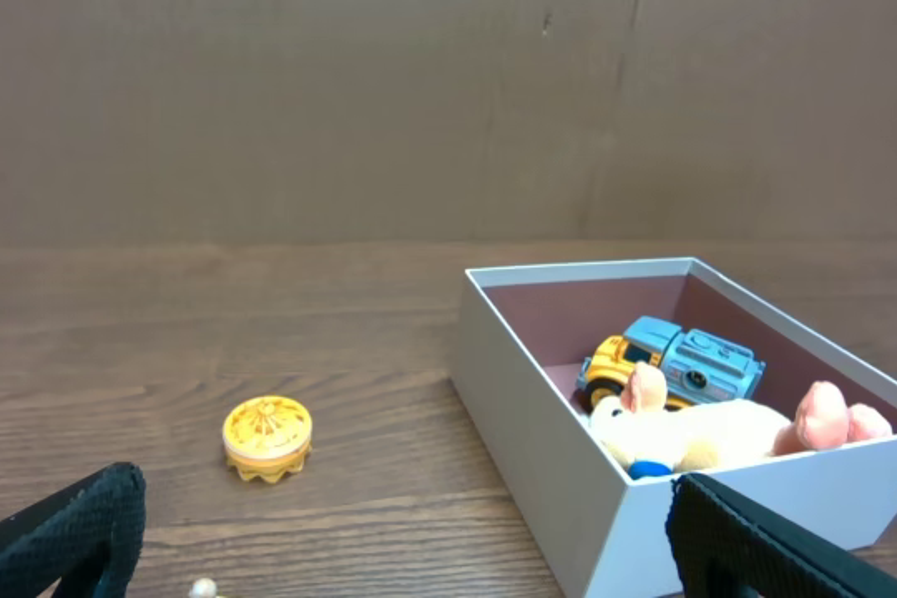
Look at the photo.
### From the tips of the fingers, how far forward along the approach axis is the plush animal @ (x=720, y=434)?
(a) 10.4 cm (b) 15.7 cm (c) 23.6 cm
(b) 15.7 cm

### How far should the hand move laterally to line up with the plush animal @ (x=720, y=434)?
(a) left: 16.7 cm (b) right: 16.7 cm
(b) right: 16.7 cm

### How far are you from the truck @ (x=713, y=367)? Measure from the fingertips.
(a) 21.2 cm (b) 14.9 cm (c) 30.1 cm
(c) 30.1 cm

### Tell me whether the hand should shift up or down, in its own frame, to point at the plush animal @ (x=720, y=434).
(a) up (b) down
(b) down

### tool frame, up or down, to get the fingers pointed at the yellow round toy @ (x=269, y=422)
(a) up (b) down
(b) down

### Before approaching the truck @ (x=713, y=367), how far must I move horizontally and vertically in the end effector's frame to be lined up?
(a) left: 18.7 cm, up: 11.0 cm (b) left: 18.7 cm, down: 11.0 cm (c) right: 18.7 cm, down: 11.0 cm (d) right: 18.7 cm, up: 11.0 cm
(c) right: 18.7 cm, down: 11.0 cm

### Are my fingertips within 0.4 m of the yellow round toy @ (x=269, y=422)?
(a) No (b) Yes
(b) Yes

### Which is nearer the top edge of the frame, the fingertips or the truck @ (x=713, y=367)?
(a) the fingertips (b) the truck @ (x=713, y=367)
(b) the truck @ (x=713, y=367)

